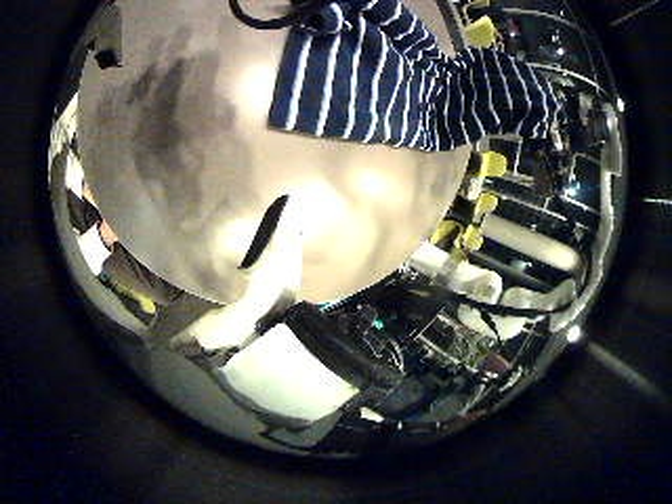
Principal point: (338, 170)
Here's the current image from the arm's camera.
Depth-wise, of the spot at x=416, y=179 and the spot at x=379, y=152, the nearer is the spot at x=379, y=152.
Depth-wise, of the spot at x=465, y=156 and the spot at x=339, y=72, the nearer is the spot at x=339, y=72.
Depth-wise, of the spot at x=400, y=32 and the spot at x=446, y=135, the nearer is the spot at x=400, y=32.
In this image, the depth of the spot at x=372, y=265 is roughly 25.6 cm.
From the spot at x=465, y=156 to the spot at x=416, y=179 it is 30.2 cm.
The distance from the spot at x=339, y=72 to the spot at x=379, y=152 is 10.7 cm.
